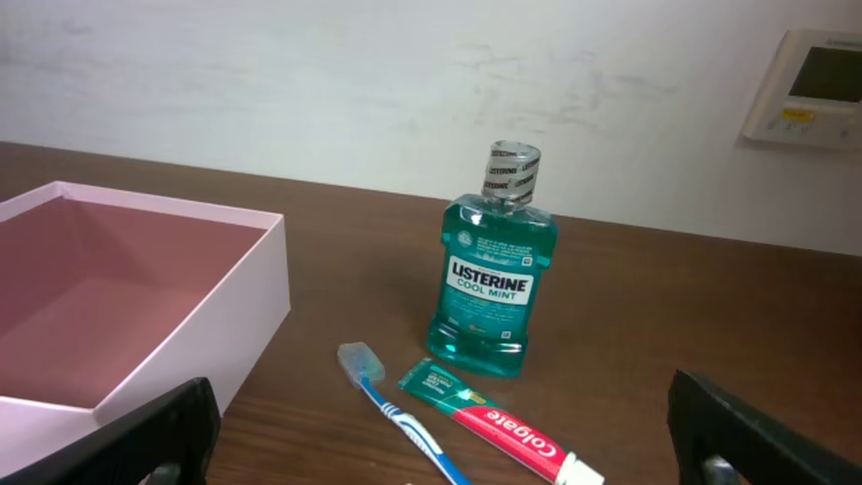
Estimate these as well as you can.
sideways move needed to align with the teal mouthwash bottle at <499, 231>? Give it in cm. 4 right
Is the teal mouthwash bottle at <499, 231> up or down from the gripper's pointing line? down
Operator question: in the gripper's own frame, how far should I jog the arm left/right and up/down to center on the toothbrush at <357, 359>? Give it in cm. 5 left; 15 down
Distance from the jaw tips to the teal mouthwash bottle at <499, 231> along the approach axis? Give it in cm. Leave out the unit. 18
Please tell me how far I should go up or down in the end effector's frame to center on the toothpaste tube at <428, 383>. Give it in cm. 15 down
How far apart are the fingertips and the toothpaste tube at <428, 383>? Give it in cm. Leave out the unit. 23
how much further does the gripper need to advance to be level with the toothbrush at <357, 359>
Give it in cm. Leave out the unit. 19
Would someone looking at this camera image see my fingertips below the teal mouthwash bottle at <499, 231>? yes
